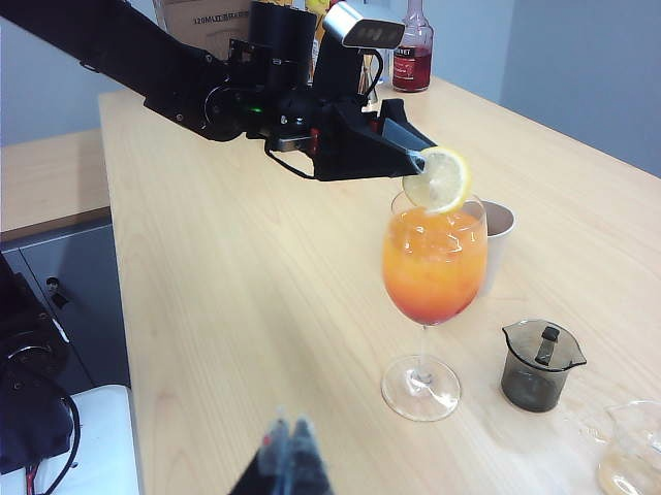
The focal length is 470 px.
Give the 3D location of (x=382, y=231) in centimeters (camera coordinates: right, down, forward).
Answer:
(6.5, -2.0, 66.1)

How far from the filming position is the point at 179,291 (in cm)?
57.7

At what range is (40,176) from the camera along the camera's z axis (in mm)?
1132

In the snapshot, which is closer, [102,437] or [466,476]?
[466,476]

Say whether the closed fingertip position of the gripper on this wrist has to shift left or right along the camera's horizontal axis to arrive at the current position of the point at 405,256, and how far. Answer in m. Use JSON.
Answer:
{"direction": "right", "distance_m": 0.057}

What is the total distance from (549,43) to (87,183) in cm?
210.8

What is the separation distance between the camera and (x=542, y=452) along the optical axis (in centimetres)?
38.9

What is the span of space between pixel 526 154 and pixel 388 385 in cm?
56.2

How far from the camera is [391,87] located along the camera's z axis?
1167 mm

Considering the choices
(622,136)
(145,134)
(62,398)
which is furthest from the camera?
(622,136)

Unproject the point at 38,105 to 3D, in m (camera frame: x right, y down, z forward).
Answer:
(-0.970, -0.458, 1.535)

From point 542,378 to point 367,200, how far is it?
1.321 ft

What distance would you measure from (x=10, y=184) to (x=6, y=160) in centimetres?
16.0

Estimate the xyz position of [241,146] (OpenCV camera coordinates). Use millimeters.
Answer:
(-186, -194, 918)

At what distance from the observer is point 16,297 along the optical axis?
336 mm

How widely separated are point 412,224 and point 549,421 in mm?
230

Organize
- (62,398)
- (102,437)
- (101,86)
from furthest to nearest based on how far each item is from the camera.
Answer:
(101,86)
(102,437)
(62,398)

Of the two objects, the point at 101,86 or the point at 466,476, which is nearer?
the point at 466,476

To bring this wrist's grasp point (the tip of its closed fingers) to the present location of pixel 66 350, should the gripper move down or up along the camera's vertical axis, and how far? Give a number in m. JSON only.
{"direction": "down", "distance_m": 0.045}

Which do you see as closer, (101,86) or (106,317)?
(106,317)

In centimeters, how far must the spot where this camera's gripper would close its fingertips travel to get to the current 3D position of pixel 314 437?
33.9

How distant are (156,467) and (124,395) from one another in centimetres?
9.2

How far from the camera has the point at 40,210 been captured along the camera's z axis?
100.4 centimetres

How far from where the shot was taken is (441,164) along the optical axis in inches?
13.03

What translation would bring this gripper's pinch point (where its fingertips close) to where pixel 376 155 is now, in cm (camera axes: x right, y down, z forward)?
(3.9, -10.4, 25.2)

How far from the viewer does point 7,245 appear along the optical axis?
3.169ft

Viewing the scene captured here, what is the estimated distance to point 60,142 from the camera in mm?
1293
